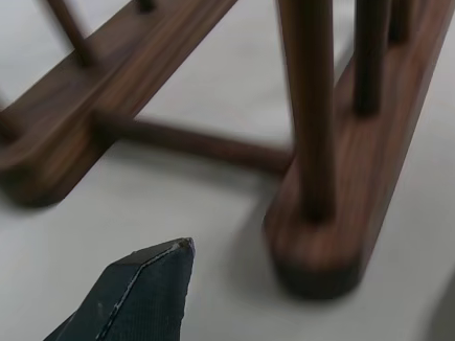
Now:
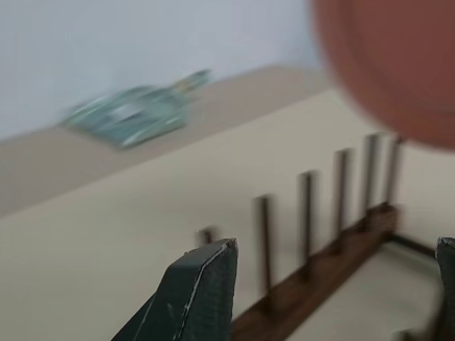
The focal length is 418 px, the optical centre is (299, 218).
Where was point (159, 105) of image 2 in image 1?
out of view
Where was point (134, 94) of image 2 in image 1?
out of view
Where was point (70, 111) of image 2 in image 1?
out of view
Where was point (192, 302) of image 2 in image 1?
on the gripper
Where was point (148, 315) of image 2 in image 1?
on the gripper
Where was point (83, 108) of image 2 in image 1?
out of view
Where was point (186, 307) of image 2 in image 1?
on the gripper
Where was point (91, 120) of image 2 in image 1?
out of view
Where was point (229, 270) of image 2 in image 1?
on the gripper
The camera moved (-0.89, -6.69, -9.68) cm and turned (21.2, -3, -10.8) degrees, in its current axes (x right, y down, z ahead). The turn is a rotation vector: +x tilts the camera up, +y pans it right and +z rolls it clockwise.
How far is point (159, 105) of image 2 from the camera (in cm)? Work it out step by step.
In image 1: out of view, so can't triangulate
Depth ≈ 56.7 cm
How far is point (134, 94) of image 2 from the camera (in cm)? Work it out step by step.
In image 1: out of view, so can't triangulate
Depth ≈ 59.5 cm
